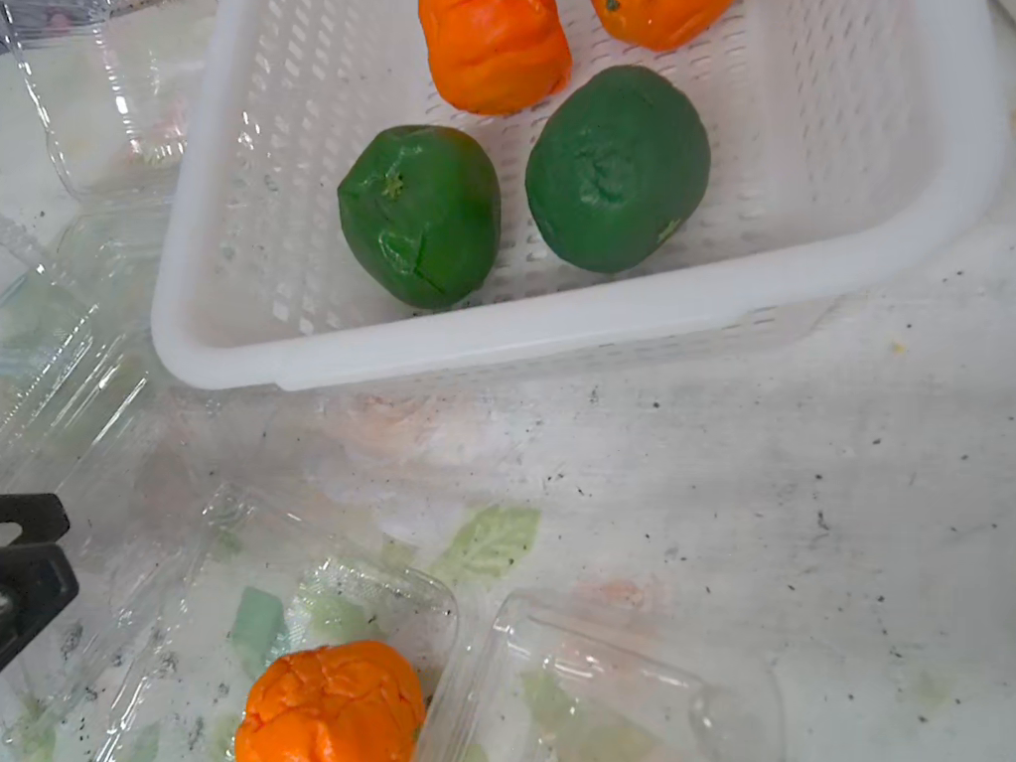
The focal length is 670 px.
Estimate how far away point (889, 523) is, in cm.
23.0
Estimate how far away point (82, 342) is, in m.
0.424
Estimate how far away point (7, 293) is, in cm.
47.3
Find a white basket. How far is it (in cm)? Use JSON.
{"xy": [840, 84], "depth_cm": 23.6}
